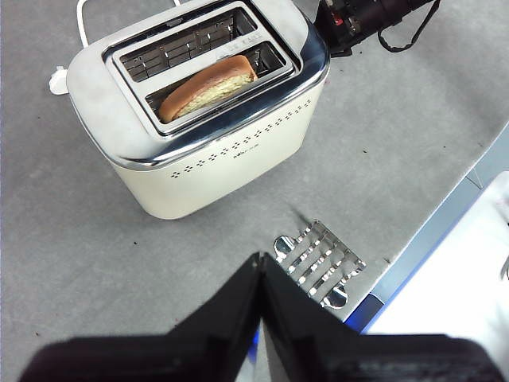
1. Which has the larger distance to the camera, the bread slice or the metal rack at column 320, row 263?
metal rack
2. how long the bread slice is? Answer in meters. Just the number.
0.095
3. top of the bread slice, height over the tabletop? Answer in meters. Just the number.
0.196
